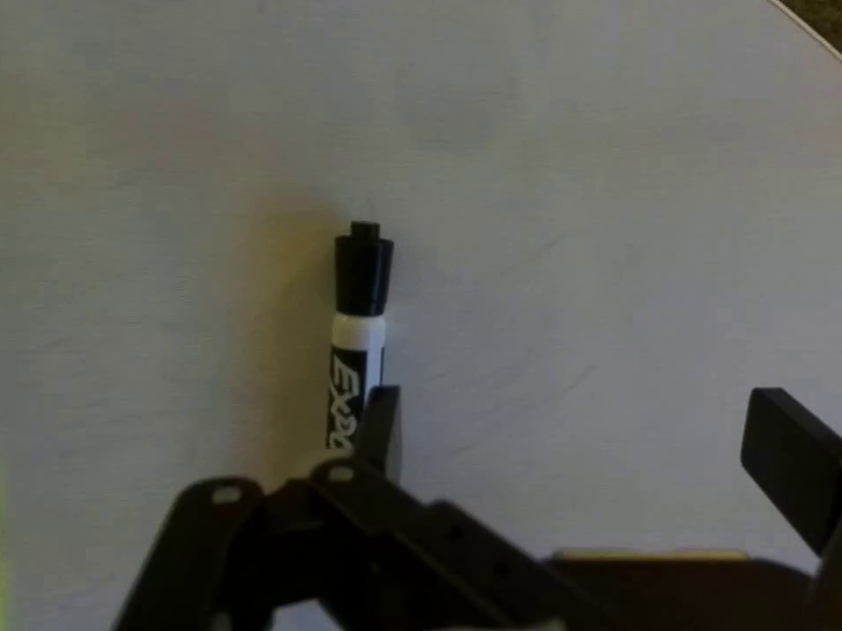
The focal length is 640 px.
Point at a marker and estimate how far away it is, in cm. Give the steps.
Position in the image: (363, 251)
Edges: (331, 334), (385, 337)
Apparent size = sqrt((385 - 331)^2 + (337 - 334)^2) = 54 px
Actual size ≈ 1.7 cm
Depth = focal length * actual size / apparent size = 640 * 1.7 / 54 = 20.1 cm
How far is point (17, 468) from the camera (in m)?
0.217
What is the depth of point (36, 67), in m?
0.189
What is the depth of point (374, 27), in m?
0.198
